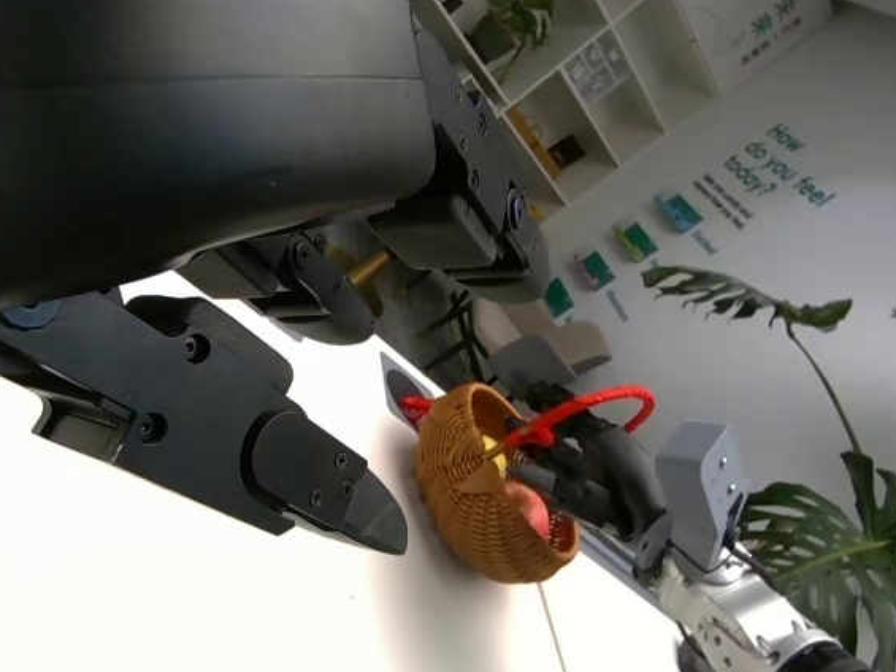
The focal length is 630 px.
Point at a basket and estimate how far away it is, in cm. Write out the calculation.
Position in the image: (487, 487)
Endpoints: (439, 398), (535, 582)
Size in the image = sqrt((535 - 439)^2 + (582 - 398)^2) = 208 px
True size ≈ 17.8 cm
Distance = focal length * true size / size in the image = 630 * 17.8 / 208 = 53.9 cm
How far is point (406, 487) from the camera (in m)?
0.562
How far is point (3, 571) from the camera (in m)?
0.245
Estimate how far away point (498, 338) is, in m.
3.038
